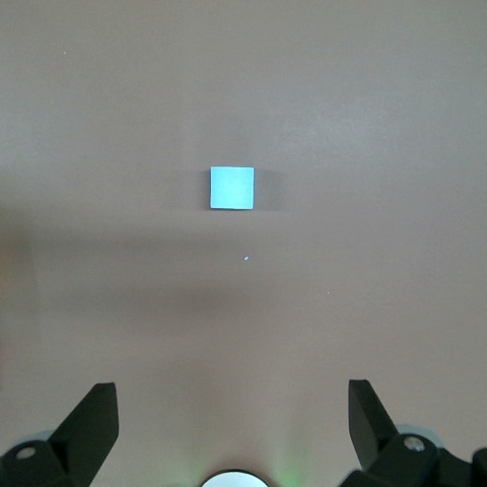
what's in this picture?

A light blue block sits on a plain greyish surface, with two black gripper fingers and part of a white round object at the bottom edge.

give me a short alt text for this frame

A gripper's view of a small block on a plain grey-beige surface.

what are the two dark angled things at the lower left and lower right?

They look like the gripper's black fingers.

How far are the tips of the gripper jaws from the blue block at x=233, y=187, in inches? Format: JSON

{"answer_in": 16.5}

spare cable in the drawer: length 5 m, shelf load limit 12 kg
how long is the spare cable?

5 m

